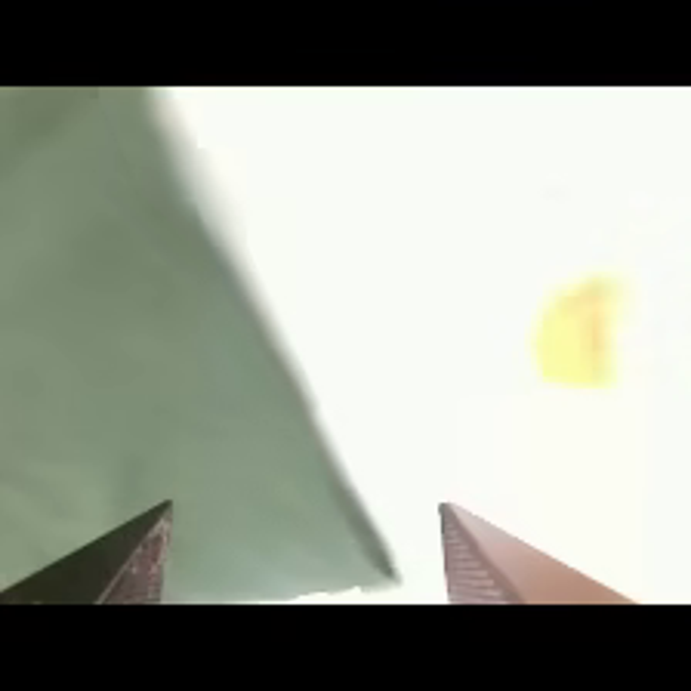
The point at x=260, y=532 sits 300 mm from the camera.
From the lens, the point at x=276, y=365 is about 259 mm away.
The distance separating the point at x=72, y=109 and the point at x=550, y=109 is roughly 161 mm.
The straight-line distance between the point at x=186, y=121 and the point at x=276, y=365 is 89 mm.
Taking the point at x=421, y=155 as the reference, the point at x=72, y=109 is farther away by 43 mm.
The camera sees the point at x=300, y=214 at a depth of 230 mm.
